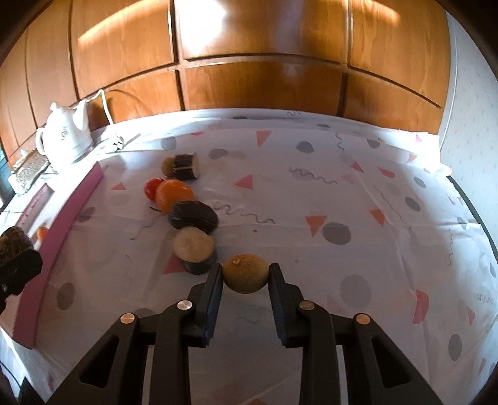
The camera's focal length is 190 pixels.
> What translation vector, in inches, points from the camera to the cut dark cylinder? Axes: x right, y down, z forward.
(-2.9, -2.5, 8.7)
